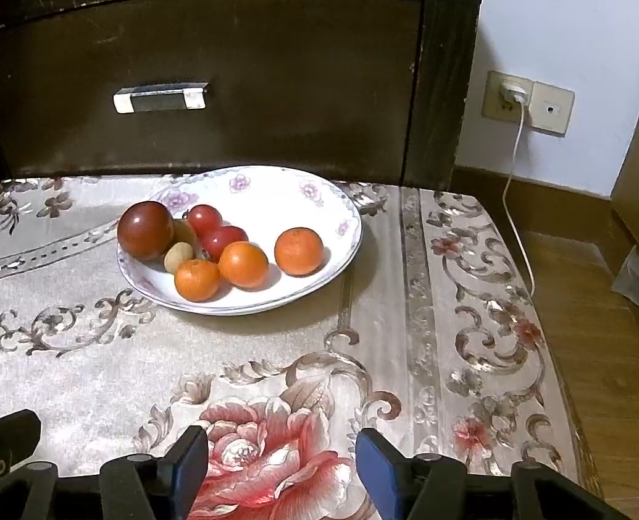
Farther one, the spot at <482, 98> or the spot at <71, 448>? Between the spot at <482, 98> and the spot at <71, 448>, the more distant from the lens is the spot at <482, 98>.
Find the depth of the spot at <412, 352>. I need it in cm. From where the picture was taken, the spot at <412, 352> is about 28.4 cm away.
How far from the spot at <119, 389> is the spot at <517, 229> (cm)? The spot at <119, 389> lies at a distance from the spot at <517, 229> of about 83.8 cm.
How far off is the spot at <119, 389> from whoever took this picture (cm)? Measured from the camera, the spot at <119, 389> is 25.7 cm away.
